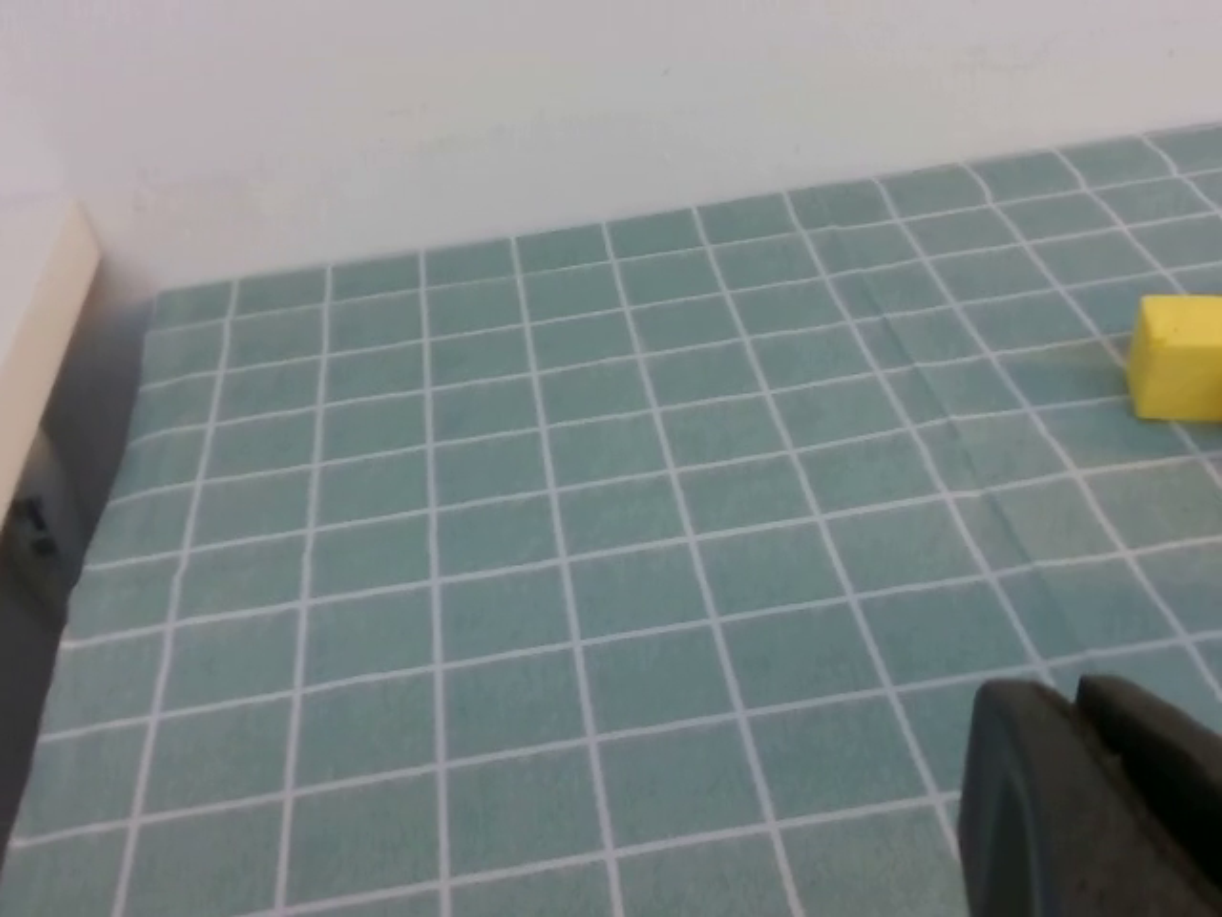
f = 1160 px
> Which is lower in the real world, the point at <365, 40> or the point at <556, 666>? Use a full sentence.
Of the point at <365, 40> and the point at <556, 666>, the point at <556, 666> is lower.
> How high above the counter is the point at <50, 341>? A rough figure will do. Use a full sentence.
Relative to the counter, the height of the point at <50, 341> is 3 cm.
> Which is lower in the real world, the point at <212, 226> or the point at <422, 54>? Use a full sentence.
The one that's lower is the point at <212, 226>.
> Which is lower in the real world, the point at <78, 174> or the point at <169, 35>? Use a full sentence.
The one that's lower is the point at <78, 174>.
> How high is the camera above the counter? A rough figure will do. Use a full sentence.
The lens's height over the counter is 30 cm.
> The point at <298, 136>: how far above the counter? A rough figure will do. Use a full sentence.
Relative to the counter, the height of the point at <298, 136> is 7 cm.
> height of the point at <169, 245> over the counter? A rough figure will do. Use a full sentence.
Measured up from the counter, the point at <169, 245> is at 2 cm.
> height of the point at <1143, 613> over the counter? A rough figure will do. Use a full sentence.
Measured up from the counter, the point at <1143, 613> is at 0 cm.
